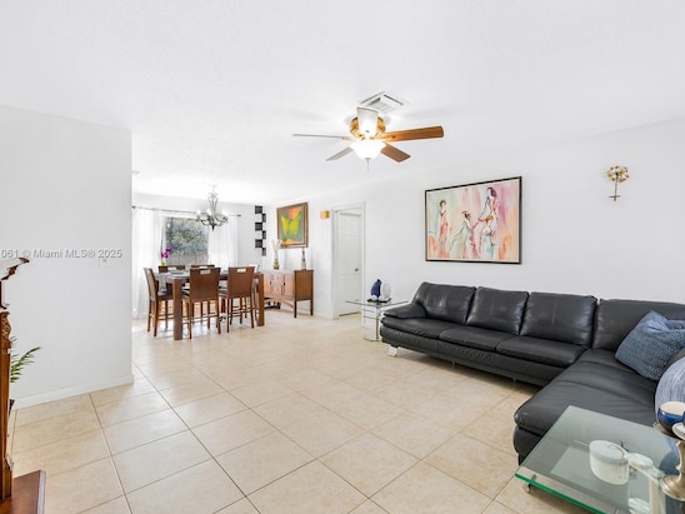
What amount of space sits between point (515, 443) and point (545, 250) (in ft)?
7.50

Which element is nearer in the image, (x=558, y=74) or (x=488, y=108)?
(x=558, y=74)

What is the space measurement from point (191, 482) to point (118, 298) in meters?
2.03

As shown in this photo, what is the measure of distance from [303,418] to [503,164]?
3.31 m

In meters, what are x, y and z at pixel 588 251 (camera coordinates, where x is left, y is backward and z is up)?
(-2.38, -3.19, 0.05)

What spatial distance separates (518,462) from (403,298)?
3091mm

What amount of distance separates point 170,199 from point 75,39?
5349 millimetres

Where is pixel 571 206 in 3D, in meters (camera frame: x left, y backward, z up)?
(-2.28, -3.29, 0.50)

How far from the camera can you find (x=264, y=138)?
337cm

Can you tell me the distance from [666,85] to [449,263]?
2597mm

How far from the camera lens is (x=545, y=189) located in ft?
11.4

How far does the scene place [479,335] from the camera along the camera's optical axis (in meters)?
3.20

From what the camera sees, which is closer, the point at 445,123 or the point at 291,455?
the point at 291,455

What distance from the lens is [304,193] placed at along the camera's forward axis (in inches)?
250

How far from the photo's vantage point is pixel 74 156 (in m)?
3.04

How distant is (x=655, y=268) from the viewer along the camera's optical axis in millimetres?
2814

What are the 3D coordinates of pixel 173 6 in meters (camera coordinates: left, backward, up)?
(0.77, -1.61, 1.14)

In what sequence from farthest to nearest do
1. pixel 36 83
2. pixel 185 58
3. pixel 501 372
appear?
pixel 501 372 > pixel 36 83 > pixel 185 58

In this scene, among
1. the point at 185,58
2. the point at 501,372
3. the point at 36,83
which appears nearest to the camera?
the point at 185,58

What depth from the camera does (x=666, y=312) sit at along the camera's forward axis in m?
2.55

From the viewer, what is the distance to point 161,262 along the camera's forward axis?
6694 millimetres

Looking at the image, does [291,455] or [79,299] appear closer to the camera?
[291,455]

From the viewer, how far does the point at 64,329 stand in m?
3.01
